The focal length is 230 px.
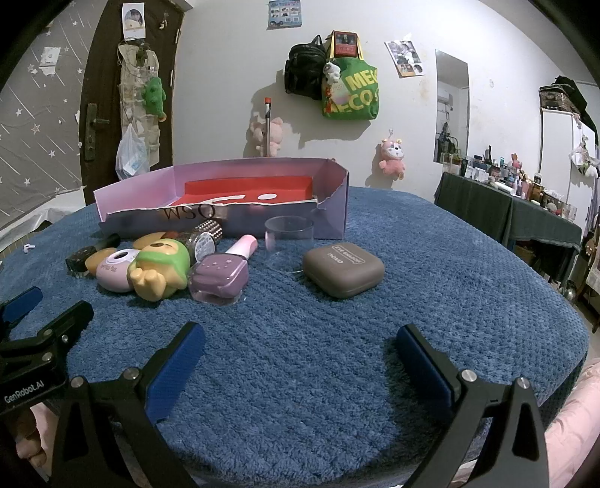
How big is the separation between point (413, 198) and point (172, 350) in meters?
0.523

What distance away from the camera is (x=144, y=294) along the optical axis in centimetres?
11.9

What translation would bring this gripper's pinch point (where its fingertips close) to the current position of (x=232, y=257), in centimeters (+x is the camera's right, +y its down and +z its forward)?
(-4.7, -3.8, 2.2)

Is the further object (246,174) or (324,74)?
(324,74)

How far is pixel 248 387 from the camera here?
0.086 m

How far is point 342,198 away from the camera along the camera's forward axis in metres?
0.206

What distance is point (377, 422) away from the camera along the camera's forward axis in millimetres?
71

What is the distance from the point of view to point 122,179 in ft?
2.513

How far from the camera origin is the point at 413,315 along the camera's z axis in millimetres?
127

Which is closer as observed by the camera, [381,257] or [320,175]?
[381,257]

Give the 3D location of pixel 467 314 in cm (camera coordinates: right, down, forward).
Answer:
(11.2, 3.7, 12.3)

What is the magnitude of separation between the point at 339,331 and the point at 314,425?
55 millimetres

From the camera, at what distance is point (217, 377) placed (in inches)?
3.52

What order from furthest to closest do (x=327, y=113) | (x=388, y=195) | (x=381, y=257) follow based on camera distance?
(x=327, y=113) → (x=388, y=195) → (x=381, y=257)

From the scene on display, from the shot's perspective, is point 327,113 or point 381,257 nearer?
point 381,257

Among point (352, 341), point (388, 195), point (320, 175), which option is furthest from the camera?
point (388, 195)

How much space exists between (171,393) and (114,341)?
6.6 centimetres

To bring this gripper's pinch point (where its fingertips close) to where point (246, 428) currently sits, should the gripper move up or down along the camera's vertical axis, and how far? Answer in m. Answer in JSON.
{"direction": "down", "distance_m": 0.027}

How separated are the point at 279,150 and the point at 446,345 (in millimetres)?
1390

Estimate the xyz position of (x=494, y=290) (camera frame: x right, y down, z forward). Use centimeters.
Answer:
(16.5, 2.6, 14.4)

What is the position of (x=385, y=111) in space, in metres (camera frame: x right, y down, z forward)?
(0.520, -0.914, 1.128)

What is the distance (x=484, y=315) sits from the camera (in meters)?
0.120

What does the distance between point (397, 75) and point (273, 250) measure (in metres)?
1.547

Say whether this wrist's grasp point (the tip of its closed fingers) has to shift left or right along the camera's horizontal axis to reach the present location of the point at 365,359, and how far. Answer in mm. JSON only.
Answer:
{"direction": "right", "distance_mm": 30}

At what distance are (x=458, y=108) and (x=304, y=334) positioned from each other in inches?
70.85

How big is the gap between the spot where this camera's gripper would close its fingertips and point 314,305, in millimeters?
15

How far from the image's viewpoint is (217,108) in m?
1.136
